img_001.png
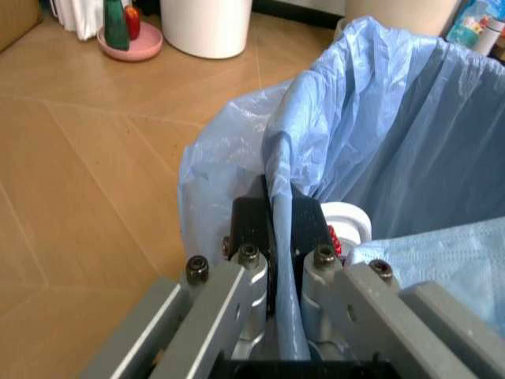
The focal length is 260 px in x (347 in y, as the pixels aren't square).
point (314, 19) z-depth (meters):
1.398
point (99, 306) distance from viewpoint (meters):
0.426
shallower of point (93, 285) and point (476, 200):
point (476, 200)
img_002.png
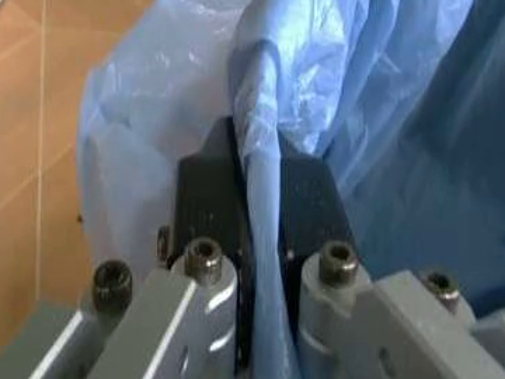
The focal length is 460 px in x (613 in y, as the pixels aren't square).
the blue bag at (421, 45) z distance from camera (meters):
0.184
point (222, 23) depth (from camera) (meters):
0.174
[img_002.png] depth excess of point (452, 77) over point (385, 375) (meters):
0.132
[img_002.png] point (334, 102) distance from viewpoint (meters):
0.169
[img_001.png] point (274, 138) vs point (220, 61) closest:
point (274, 138)
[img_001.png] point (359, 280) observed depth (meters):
0.075
